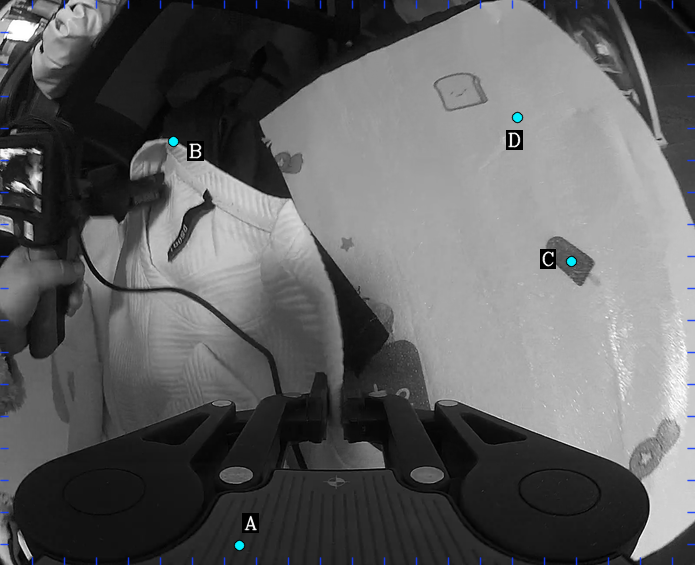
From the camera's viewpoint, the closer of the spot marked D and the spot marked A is the spot marked A.
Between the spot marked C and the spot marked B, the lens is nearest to the spot marked C.
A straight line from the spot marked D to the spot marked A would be 27.1 centimetres long.
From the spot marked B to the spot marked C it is 33.3 centimetres.
